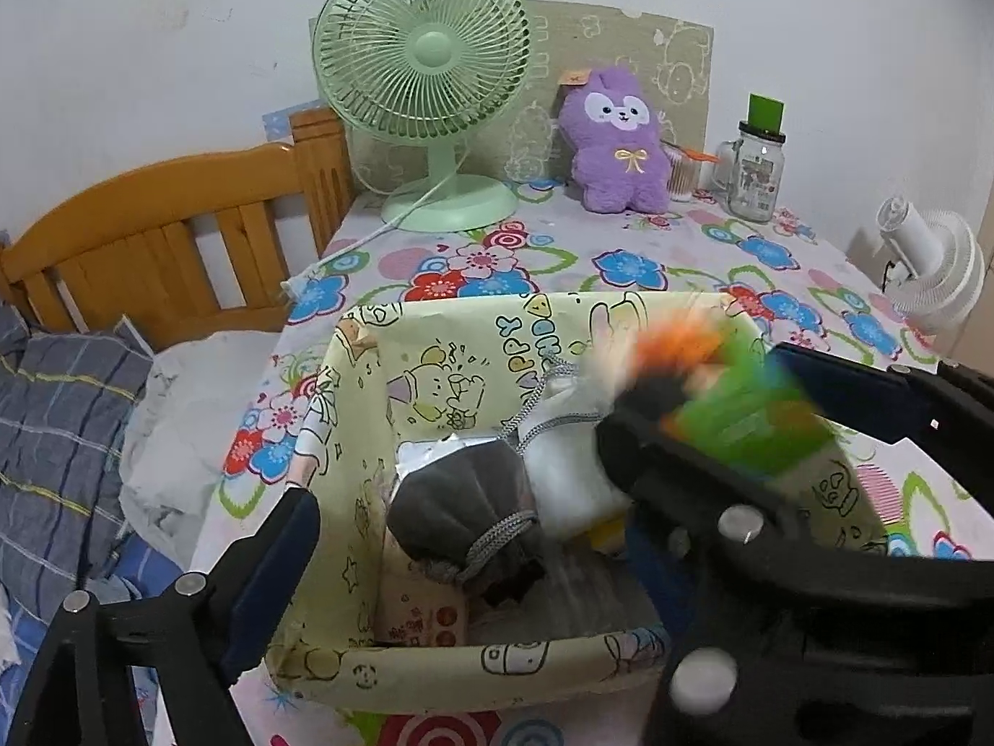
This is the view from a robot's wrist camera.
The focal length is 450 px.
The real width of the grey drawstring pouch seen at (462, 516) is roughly five centimetres.
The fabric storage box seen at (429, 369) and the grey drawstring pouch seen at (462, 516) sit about eight centimetres from each other.
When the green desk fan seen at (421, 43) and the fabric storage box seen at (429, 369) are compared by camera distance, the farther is the green desk fan.
